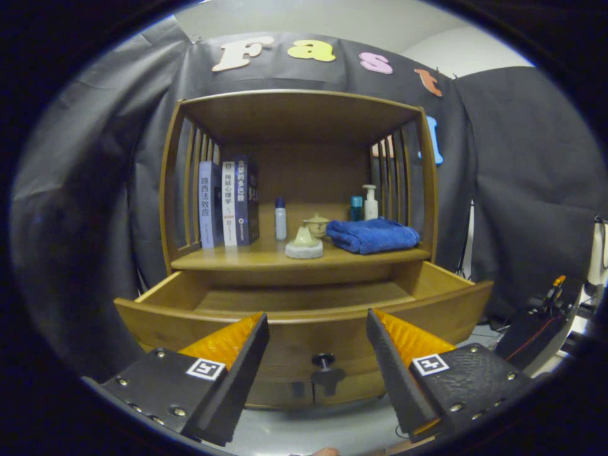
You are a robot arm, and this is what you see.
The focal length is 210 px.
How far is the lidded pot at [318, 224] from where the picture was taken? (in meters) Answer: 0.584 meters.
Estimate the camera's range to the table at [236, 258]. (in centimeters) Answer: 39.2 centimeters.
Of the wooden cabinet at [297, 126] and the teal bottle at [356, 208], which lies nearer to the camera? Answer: The wooden cabinet.
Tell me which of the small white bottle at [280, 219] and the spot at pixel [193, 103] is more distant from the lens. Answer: The small white bottle at [280, 219].
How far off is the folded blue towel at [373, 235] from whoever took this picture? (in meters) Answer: 0.394 meters.
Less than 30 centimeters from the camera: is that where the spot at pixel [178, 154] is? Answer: Nope.
